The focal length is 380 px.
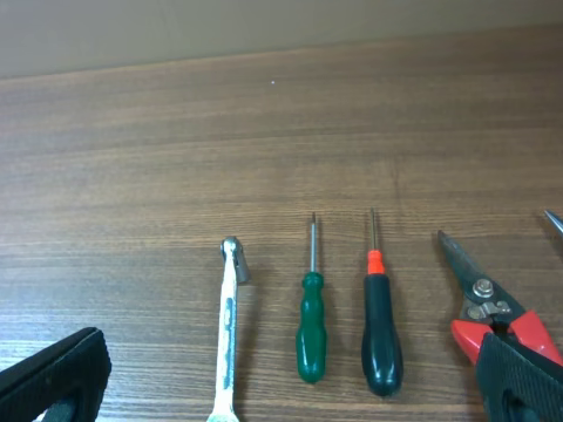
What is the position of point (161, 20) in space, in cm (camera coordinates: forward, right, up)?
(55.6, -17.5, 27.8)

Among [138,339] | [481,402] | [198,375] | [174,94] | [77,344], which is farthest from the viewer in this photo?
[174,94]

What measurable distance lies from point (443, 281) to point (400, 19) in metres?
0.430

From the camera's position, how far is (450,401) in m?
0.207

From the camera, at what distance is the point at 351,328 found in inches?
9.68

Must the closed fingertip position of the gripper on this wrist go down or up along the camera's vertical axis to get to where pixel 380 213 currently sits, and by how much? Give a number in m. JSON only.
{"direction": "up", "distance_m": 0.032}

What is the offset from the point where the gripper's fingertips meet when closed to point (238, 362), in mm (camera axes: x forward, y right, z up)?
(145, -29, -61)

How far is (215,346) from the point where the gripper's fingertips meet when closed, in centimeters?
17.1

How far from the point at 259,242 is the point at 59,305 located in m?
0.158

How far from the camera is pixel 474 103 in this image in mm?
410

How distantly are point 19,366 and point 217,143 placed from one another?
0.360 meters

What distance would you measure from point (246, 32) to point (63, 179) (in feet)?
1.088

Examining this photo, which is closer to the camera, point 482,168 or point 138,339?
point 138,339

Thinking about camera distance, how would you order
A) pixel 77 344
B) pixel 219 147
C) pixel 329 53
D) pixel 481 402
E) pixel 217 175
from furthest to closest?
1. pixel 329 53
2. pixel 219 147
3. pixel 217 175
4. pixel 481 402
5. pixel 77 344

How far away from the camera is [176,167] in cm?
39.6

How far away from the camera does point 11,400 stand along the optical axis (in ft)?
0.213

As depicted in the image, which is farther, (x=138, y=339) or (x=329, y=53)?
(x=329, y=53)

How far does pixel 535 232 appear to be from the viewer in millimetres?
279

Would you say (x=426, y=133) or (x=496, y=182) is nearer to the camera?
(x=496, y=182)

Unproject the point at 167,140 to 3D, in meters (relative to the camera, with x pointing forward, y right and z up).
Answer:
(0.436, -0.130, 0.081)

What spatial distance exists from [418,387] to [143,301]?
0.638ft

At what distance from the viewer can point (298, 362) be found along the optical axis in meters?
0.223

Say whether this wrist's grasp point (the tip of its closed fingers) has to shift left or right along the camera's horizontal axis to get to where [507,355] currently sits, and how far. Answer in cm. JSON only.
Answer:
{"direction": "right", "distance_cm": 4.7}

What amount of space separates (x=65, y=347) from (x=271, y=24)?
560 mm

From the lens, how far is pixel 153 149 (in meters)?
0.426

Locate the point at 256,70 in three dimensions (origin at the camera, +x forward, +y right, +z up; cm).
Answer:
(53.4, -3.5, 19.7)

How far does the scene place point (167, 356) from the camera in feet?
0.819
